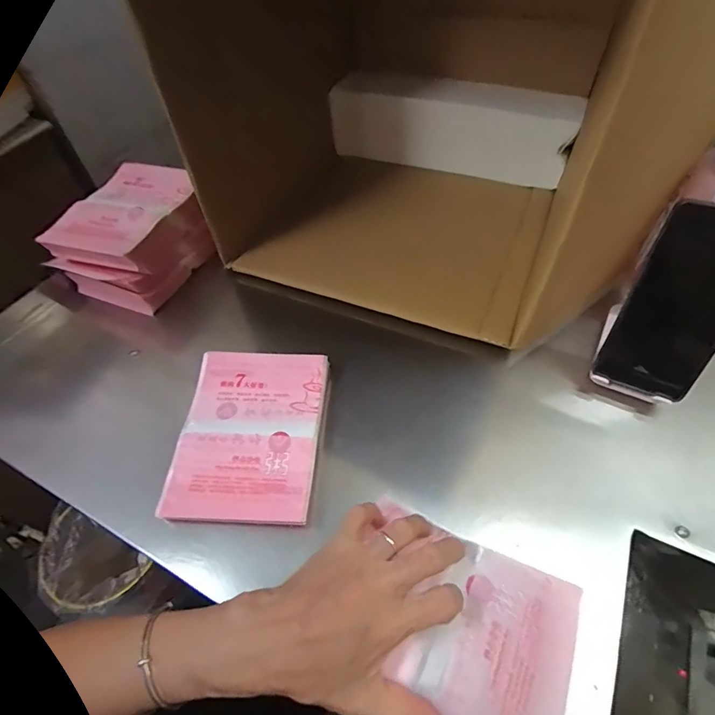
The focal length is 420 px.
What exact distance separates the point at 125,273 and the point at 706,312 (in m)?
0.552

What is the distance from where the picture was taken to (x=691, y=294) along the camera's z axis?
341 mm

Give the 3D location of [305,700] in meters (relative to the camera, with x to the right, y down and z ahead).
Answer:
(-0.031, 0.202, 0.248)

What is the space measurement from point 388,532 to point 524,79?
2.828 ft

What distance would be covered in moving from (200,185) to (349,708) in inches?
19.88

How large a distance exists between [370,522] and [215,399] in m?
0.190

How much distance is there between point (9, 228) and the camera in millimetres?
550

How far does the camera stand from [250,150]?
1.787 feet

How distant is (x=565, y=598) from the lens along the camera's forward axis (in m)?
0.294

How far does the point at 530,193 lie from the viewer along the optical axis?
60.3cm

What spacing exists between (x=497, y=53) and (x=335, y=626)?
90.0cm

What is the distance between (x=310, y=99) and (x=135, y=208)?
29.9 centimetres

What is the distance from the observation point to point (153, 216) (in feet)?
1.533

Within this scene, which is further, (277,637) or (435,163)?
(435,163)

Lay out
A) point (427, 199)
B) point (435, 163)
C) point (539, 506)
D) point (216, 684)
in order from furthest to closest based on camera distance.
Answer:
point (435, 163), point (427, 199), point (539, 506), point (216, 684)

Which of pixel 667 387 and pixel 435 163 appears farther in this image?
pixel 435 163

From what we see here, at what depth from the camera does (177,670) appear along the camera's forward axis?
261 millimetres

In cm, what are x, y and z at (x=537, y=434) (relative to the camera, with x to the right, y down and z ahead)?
(23.2, 9.9, 54.4)

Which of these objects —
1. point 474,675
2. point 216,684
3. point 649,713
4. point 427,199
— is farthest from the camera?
point 427,199

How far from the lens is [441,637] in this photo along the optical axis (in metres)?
0.299

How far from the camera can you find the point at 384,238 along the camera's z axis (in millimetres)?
652

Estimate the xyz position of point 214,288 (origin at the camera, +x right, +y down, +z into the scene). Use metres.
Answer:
(-0.179, -0.086, 0.527)

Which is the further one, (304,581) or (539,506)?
(539,506)
